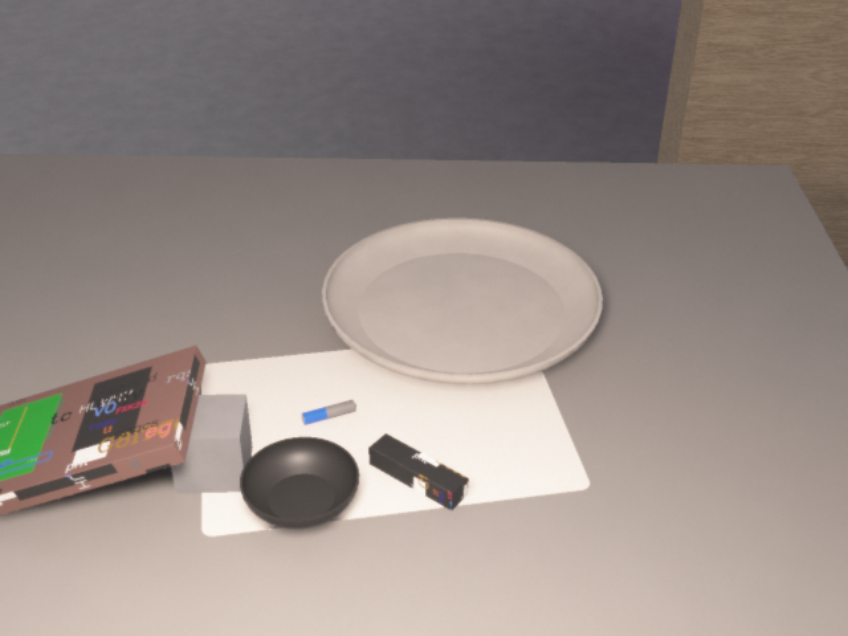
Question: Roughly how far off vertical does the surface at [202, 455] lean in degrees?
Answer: 0

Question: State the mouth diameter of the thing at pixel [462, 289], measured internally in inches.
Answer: 9.8

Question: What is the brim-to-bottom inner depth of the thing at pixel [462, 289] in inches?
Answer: 0.9

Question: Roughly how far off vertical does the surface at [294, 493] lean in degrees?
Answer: 90

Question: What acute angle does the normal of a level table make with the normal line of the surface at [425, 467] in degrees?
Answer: 0

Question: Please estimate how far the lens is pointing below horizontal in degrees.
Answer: 36

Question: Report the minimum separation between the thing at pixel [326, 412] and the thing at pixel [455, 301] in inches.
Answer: 1.6

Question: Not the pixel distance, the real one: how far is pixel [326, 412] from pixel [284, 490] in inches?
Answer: 3.5

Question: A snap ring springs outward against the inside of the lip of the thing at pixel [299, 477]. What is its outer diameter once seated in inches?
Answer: 3.3

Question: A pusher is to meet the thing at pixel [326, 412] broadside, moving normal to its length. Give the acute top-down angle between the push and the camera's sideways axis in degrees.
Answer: 66

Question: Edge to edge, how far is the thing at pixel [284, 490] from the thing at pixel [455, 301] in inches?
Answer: 4.1

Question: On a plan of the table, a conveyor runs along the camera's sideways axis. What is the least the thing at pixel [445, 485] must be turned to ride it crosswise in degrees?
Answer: 52

